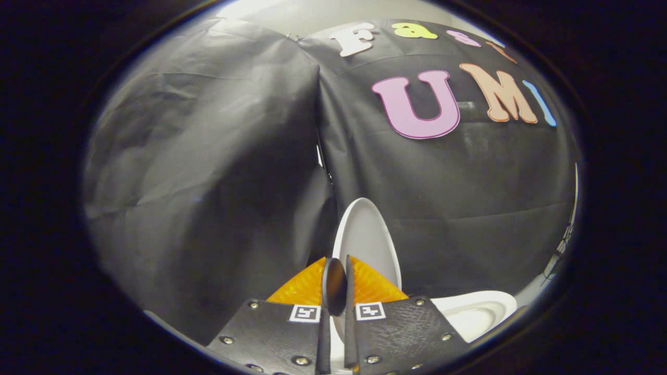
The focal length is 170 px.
Q: How far is the spot at column 301, row 124 from where the picture was taken? Roughly is fine.
A: 50cm
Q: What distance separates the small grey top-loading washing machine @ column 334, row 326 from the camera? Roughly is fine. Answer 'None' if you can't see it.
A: None
Q: Find the black cloth wall and give the pixel. Answer 'None' if you can't see it.
A: column 208, row 182
